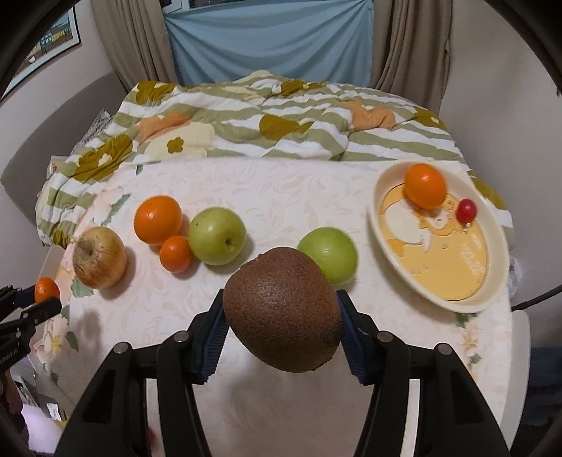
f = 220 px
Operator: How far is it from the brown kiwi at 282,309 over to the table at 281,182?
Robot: 20.5 centimetres
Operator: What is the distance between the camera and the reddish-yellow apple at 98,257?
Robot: 16.2 centimetres
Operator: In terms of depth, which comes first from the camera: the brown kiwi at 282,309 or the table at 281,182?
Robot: the brown kiwi
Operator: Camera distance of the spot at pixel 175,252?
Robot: 18.4 centimetres
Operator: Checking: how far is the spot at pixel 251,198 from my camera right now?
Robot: 25.2 centimetres
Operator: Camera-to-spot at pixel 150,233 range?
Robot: 19.6 centimetres
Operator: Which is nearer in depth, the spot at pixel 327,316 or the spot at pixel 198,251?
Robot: the spot at pixel 327,316
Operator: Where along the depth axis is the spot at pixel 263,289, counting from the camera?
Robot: 8.8 centimetres
